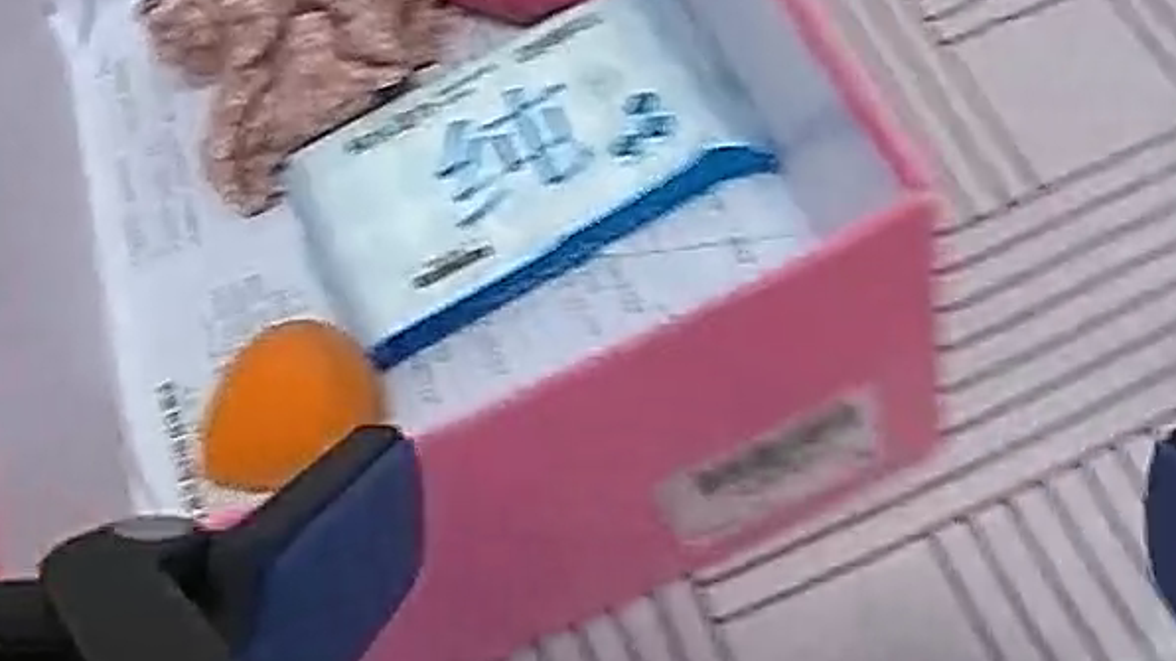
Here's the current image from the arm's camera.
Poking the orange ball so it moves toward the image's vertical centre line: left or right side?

left

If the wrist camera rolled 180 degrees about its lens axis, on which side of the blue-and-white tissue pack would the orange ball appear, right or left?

right

